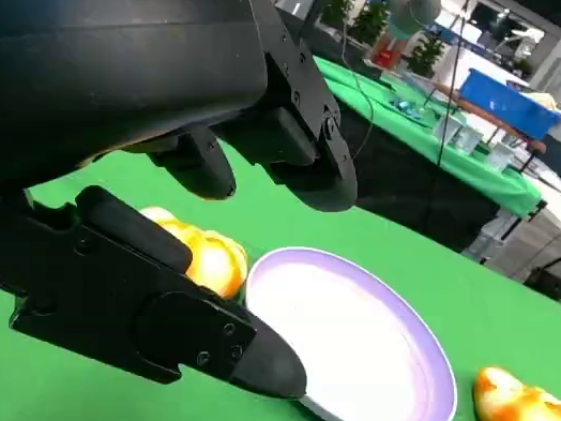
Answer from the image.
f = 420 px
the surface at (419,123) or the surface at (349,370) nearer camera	the surface at (349,370)
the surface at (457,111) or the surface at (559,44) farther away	the surface at (559,44)
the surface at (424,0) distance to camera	1411 mm
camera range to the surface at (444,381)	360 mm
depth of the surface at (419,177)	993 mm
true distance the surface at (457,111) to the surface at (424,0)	592 mm
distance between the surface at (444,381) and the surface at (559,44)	1611 mm
